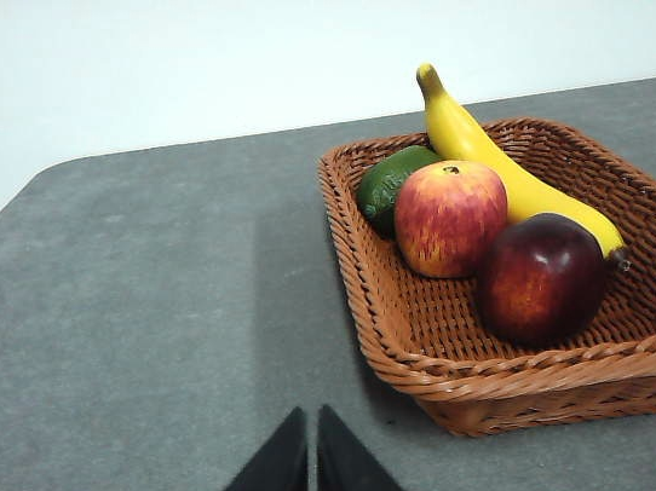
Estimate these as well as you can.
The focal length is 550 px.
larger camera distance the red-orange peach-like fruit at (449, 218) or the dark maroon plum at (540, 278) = red-orange peach-like fruit
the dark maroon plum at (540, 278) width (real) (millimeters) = 59
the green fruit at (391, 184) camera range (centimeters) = 38.6
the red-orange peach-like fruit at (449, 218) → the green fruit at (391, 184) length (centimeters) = 7.7
